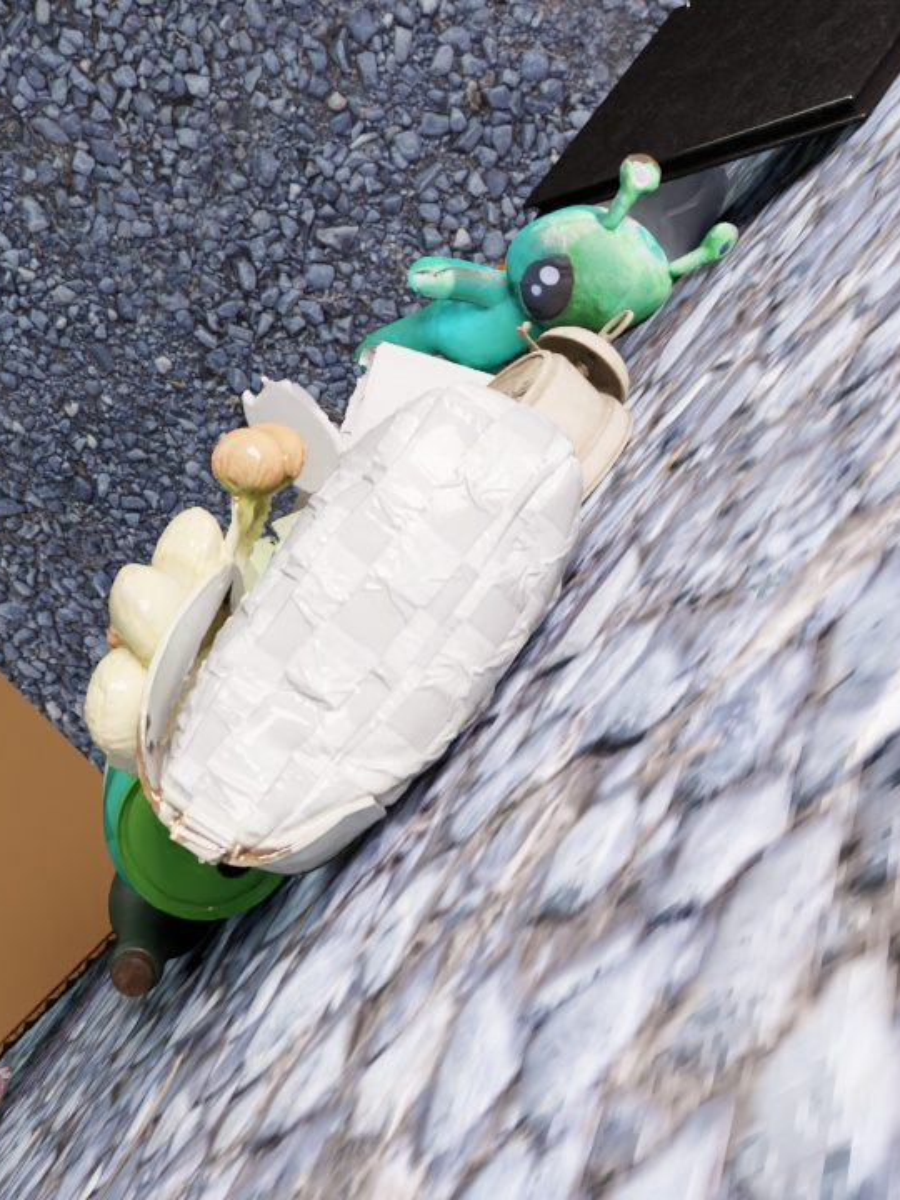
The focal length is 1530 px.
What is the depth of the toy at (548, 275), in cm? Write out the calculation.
Endpoints: (360, 354), (737, 232)
Real size: about 19.7 cm
Size in pixels = sqrt((737 - 360)^2 + (354 - 232)^2) = 396 px
Depth = focal length * real size / size in pixels = 1530 * 19.7 / 396 = 76.1 cm
